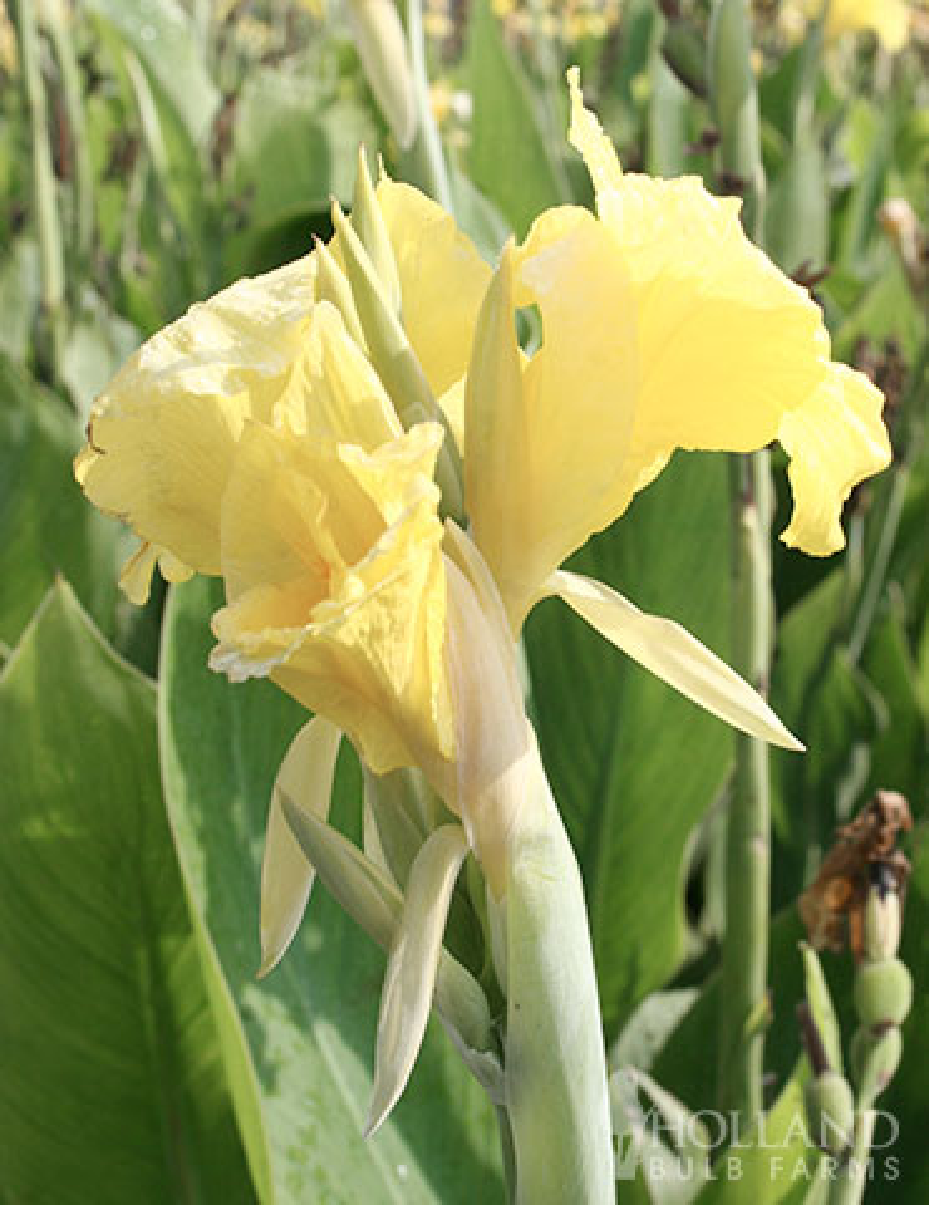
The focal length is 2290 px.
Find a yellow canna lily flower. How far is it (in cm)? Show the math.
Position in the image: (646, 392)
Edges: (576, 71), (646, 664)
Span in the image = sqrt((646 - 576)**2 + (664 - 71)**2) = 597 px
Physical span ~ 10.5 cm
Distance = focal length * physical span / span in the image = 2290 * 10.5 / 597 = 40.3 cm
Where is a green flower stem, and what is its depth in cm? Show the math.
Position in the image: (746, 809)
Edges: (746, 1115), (762, 453)
Span in the image = sqrt((762 - 746)**2 + (1115 - 453)**2) = 662 px
Physical span ~ 17.8 cm
Distance = focal length * physical span / span in the image = 2290 * 17.8 / 662 = 61.6 cm
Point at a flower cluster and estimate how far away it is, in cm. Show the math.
Position in the image: (513, 478)
Edges: (264, 960), (633, 176)
Span in the image = sqrt((633 - 264)**2 + (960 - 176)**2) = 866 px
Physical span ~ 15.0 cm
Distance = focal length * physical span / span in the image = 2290 * 15.0 / 866 = 39.7 cm
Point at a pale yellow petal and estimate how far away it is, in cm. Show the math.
Position in the image: (551, 405)
Edges: (515, 626), (581, 209)
Span in the image = sqrt((581 - 515)**2 + (626 - 209)**2) = 422 px
Physical span ~ 7.3 cm
Distance = focal length * physical span / span in the image = 2290 * 7.3 / 422 = 39.6 cm
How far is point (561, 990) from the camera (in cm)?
39.8
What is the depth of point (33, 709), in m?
0.545
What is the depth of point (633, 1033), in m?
0.720
